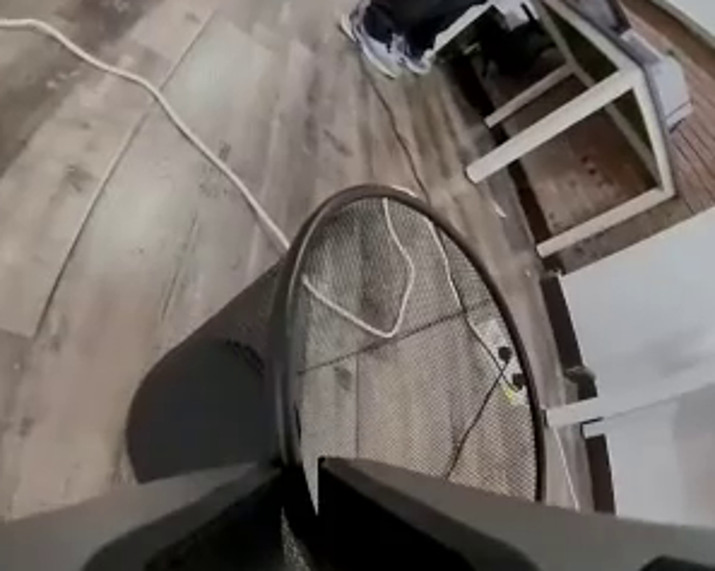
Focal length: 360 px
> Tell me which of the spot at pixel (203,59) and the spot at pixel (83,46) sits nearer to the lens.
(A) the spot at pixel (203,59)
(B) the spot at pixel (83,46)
(B)
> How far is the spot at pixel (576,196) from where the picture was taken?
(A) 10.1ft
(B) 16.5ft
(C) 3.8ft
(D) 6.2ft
(D)
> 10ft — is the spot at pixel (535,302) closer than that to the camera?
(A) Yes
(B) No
(A)
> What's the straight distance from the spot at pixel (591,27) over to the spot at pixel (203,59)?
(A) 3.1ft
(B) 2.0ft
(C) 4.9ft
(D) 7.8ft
(C)
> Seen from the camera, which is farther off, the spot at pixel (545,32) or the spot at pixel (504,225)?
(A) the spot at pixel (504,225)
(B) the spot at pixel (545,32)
(B)
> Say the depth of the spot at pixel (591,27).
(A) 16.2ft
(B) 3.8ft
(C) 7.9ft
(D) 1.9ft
(B)
